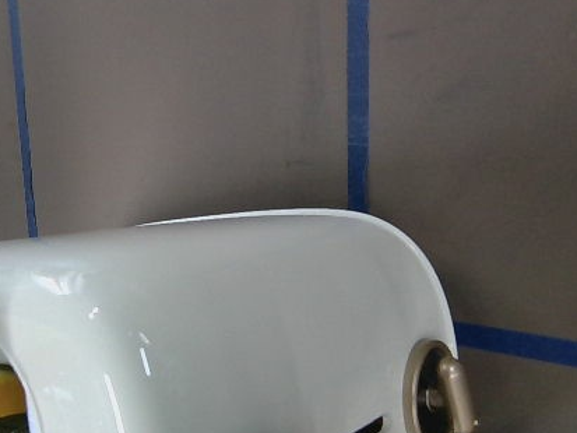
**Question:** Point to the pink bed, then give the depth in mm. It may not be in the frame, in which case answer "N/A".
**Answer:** N/A

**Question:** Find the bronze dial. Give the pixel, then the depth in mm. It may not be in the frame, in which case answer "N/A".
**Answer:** (440, 402), 221 millimetres

